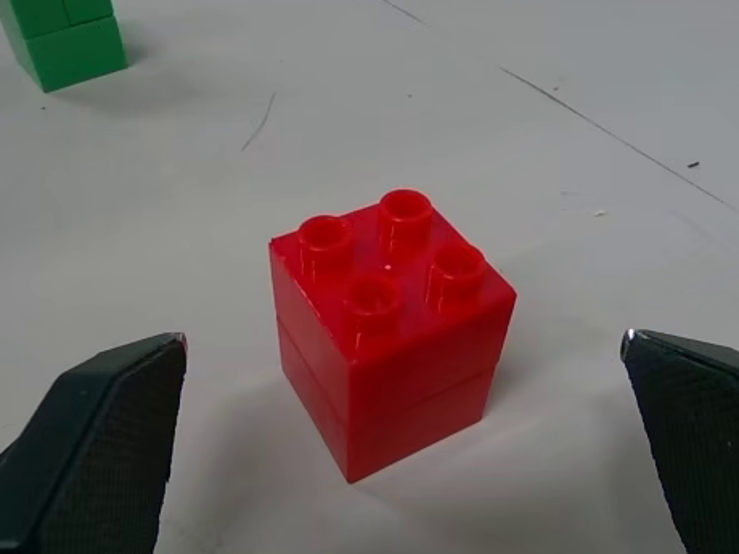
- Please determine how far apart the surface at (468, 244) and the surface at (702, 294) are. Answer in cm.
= 7.8
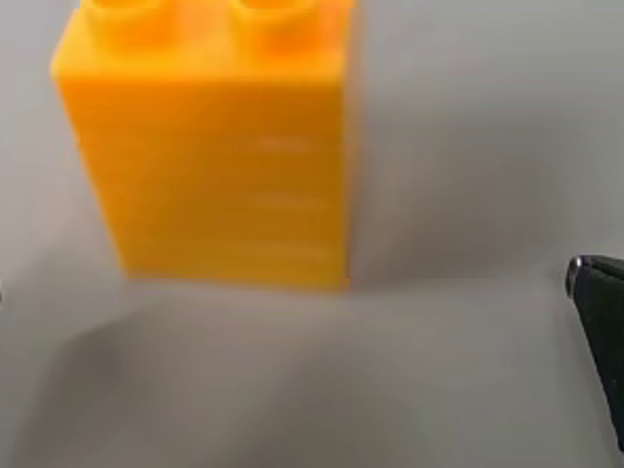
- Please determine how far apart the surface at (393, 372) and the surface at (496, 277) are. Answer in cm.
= 2.1
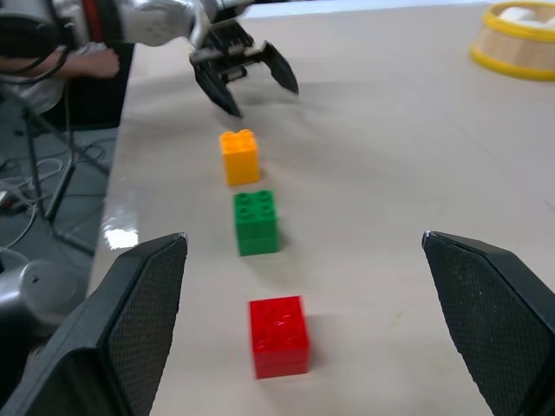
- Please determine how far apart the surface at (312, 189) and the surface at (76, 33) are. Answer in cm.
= 28.6
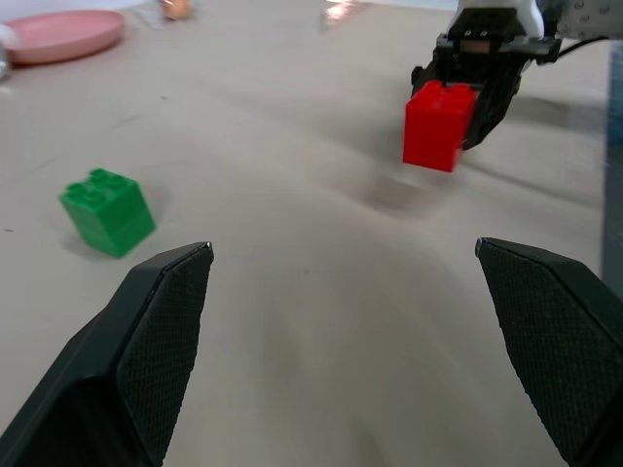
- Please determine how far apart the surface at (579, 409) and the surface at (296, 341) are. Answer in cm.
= 12.8
